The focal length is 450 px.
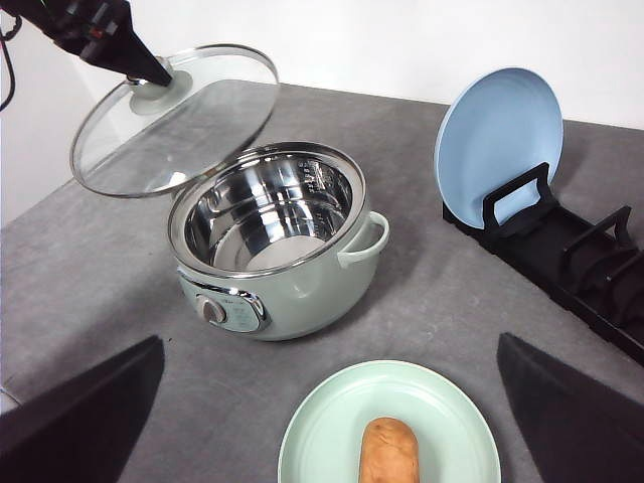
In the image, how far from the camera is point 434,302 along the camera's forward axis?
0.557 metres

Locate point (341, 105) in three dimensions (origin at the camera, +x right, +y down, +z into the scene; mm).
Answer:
(22, -277, 934)

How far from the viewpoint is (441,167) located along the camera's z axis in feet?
1.797

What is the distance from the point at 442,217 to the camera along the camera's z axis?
0.656 m

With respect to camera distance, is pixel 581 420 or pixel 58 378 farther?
pixel 58 378

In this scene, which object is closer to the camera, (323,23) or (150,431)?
(150,431)

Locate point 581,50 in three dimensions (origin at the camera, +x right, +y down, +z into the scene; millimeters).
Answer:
(377, -286, 688)

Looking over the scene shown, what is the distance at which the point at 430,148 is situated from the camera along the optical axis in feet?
2.551

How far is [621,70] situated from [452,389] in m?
0.553

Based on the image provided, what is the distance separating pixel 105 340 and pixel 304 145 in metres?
0.368

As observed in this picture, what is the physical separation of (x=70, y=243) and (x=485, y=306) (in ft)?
2.175

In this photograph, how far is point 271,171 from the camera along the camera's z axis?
2.023 ft

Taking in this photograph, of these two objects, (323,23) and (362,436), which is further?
(323,23)

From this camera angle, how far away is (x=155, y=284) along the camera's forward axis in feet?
2.172

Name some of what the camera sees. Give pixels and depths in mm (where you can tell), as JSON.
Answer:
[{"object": "orange-brown potato", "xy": [391, 451], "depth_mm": 399}, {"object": "sage-green steamer", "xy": [294, 294], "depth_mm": 476}, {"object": "glass lid", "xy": [172, 125]}, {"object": "green plate", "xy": [320, 434], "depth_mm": 459}, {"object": "blue plate", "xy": [498, 125], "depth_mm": 582}, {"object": "black dish rack", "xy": [579, 253]}]

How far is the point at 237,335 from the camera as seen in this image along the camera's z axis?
1.875 feet

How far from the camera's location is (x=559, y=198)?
2.097 ft

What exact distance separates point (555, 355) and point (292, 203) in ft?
1.210
